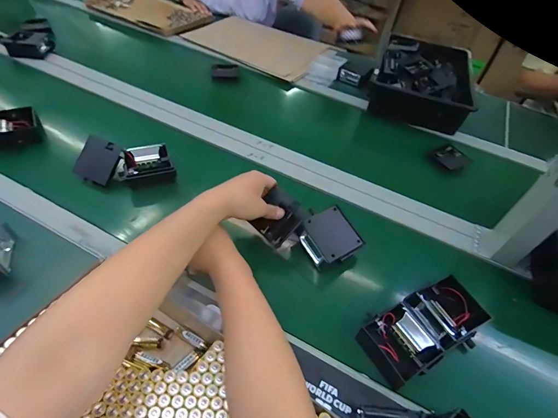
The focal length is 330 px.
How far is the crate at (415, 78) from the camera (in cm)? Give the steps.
Edge pixels: (371, 80), (476, 108)
True span ~ 32.1 cm
Apparent span = sqrt((476 - 371)**2 + (108 - 80)**2) = 109 px
Depth = focal length * true span / apparent span = 330 * 32.1 / 109 = 97.2 cm
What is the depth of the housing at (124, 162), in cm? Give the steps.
Edge pixels: (75, 160), (176, 172)
True span ~ 19.8 cm
Apparent span = sqrt((176 - 75)**2 + (172 - 160)**2) = 102 px
Depth = focal length * true span / apparent span = 330 * 19.8 / 102 = 64.1 cm
